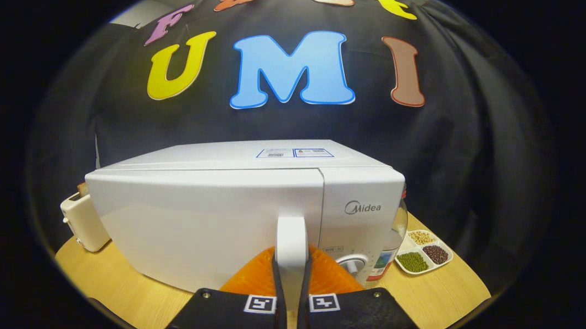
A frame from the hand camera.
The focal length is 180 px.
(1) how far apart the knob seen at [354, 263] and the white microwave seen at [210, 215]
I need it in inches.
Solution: 6
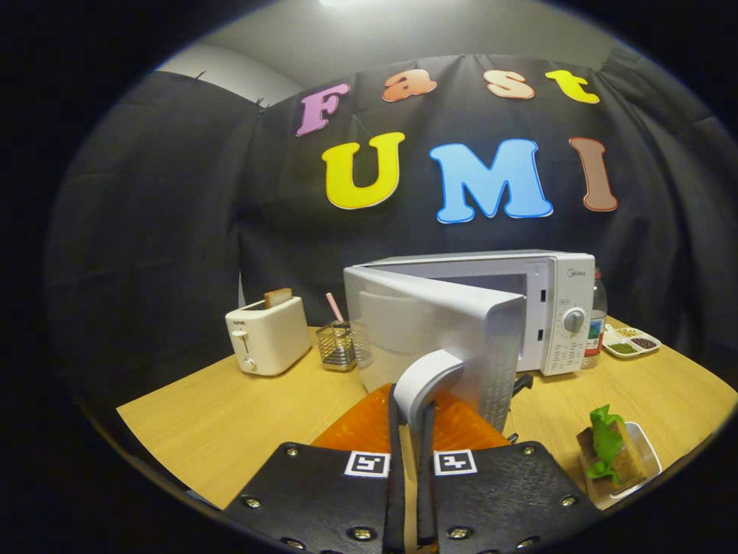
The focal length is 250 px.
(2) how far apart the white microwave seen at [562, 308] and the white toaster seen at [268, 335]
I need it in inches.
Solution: 22
